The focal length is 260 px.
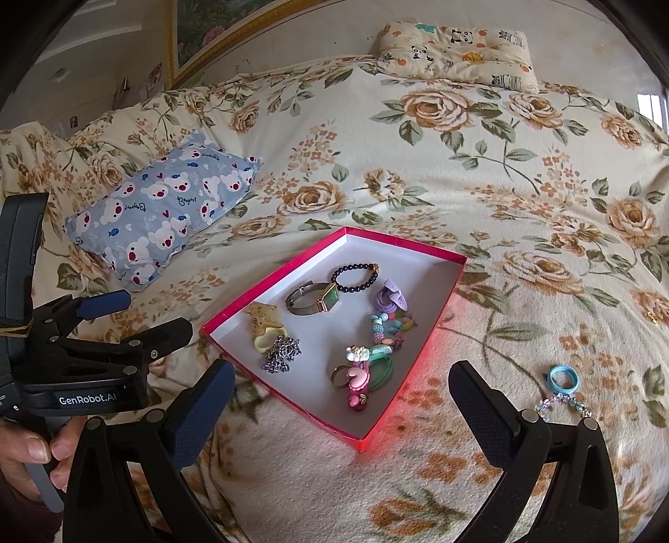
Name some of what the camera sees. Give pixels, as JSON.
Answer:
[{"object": "watch", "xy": [314, 299]}, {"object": "dark bead bracelet", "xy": [354, 275]}, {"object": "silver chain", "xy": [282, 354]}, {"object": "cream panda-print pillow", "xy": [455, 50]}, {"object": "crystal bracelet", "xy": [562, 403]}, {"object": "blue hair tie", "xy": [564, 379]}]

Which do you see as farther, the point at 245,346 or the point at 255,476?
the point at 245,346

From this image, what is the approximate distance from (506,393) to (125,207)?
763 millimetres

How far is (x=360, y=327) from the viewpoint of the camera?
28.3cm

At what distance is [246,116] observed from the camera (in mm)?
704

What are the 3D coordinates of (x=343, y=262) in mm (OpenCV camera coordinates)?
(6, -37, 396)

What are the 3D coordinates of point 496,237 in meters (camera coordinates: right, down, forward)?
(0.288, -0.089, 0.404)

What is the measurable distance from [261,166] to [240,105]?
11.86 inches

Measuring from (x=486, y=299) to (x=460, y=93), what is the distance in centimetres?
51.8

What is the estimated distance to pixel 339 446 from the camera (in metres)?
0.17

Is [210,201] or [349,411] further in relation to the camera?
[210,201]

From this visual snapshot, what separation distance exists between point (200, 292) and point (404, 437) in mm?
402

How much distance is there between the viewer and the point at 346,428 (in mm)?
186

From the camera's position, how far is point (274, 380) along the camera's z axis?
0.23 meters

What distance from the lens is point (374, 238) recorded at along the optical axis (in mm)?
414

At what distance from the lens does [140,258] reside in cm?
46.3

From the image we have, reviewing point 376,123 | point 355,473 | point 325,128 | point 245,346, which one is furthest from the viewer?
point 325,128

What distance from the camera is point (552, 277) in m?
0.29
